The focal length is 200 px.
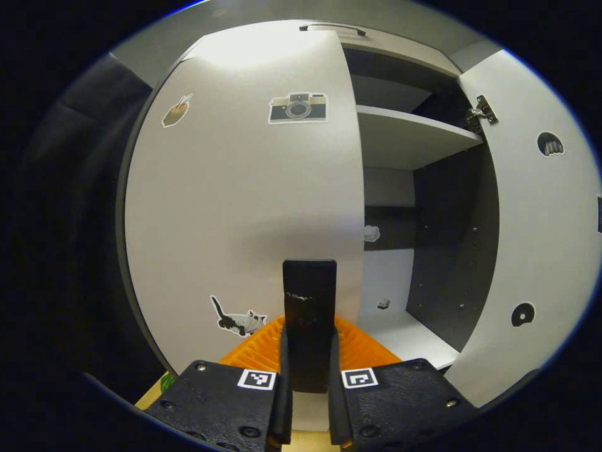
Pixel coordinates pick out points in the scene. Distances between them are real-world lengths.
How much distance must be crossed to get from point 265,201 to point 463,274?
0.36 metres

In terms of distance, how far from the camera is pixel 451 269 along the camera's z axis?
305 mm

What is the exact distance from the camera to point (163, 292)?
0.16 metres

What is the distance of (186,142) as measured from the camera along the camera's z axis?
0.16m

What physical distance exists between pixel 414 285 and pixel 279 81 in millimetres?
560

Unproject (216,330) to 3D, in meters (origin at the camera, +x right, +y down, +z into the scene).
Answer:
(-0.085, 0.116, 0.160)

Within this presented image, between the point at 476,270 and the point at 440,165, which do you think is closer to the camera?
the point at 476,270

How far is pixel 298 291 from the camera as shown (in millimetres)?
110

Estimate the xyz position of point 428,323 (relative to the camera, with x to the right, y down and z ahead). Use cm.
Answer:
(30.2, 26.3, 35.2)

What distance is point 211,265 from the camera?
15.6cm

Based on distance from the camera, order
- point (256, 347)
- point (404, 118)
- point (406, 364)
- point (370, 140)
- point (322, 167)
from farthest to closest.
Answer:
point (370, 140)
point (404, 118)
point (322, 167)
point (256, 347)
point (406, 364)

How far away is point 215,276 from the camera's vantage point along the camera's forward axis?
0.514ft

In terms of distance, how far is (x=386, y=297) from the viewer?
48.3 cm

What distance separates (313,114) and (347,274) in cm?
15.5

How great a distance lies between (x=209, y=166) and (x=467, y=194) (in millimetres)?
379

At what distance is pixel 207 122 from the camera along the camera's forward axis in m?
0.16

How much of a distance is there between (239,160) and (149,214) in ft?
0.36

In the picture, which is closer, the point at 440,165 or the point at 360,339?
the point at 360,339

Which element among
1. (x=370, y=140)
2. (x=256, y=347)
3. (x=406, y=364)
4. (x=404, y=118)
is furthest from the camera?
(x=370, y=140)

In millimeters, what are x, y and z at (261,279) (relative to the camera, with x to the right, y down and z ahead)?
(-32, 49, 155)

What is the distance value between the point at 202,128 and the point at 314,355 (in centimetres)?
23.6

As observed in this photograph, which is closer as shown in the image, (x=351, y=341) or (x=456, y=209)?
(x=351, y=341)

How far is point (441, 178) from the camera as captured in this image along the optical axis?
32.7 cm
